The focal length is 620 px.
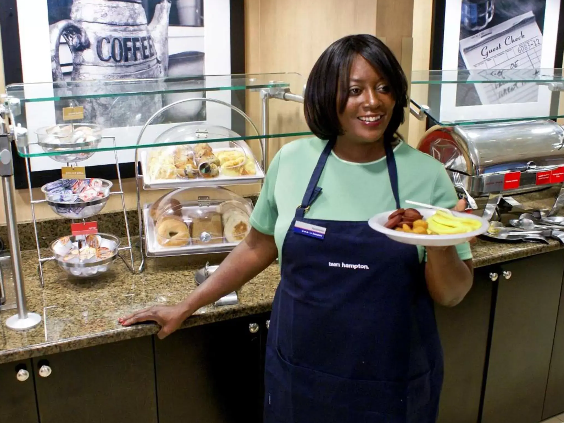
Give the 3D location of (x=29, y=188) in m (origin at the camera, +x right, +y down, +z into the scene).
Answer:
(-0.81, -0.07, 2.01)

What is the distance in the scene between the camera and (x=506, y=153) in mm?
2364

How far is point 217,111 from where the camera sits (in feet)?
6.62

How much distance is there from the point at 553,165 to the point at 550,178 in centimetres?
6

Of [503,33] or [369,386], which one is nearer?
[369,386]

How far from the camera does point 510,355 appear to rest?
2409mm

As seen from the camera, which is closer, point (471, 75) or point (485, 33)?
point (471, 75)

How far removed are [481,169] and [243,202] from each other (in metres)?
0.89

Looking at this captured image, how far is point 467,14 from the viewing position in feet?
11.2

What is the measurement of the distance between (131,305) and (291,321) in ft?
1.80

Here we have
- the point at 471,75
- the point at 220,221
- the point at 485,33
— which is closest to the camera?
the point at 220,221

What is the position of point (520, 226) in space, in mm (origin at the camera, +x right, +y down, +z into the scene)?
(948, 59, 2477)

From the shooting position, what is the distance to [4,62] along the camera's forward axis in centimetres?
210

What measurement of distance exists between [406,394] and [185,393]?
68 centimetres

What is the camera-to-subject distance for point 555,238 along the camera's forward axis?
236cm

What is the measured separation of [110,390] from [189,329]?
0.88 ft

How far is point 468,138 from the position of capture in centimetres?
236

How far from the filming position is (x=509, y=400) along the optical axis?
249cm

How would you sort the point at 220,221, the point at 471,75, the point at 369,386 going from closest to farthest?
the point at 369,386 < the point at 220,221 < the point at 471,75

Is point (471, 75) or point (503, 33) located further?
point (503, 33)

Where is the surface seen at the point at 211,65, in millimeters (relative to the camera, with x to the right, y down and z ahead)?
(-275, -572, 2442)

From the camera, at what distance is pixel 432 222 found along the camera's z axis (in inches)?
50.1

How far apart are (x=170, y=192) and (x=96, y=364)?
0.81m
